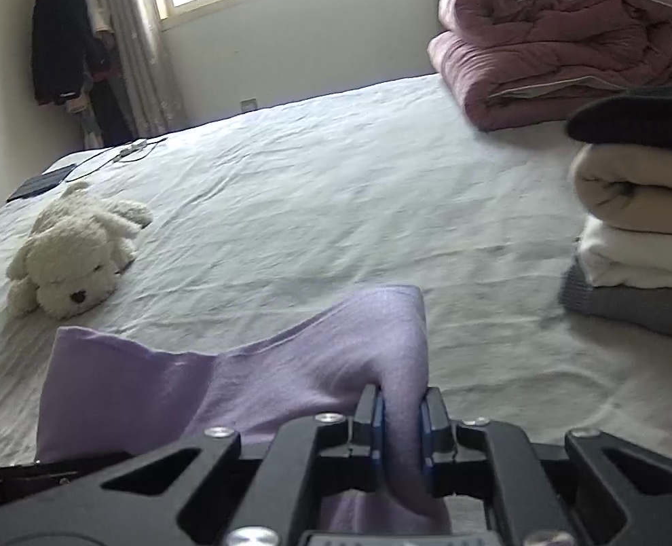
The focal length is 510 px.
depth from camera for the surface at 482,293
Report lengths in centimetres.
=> 41.6 centimetres.
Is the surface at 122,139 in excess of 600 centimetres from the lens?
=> No.
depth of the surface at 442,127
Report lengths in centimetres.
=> 87.8 centimetres.
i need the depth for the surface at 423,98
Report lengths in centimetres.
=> 113.9 centimetres.
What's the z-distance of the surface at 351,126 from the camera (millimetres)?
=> 1051 millimetres.
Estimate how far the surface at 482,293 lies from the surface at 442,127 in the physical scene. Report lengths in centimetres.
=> 54.6 centimetres.
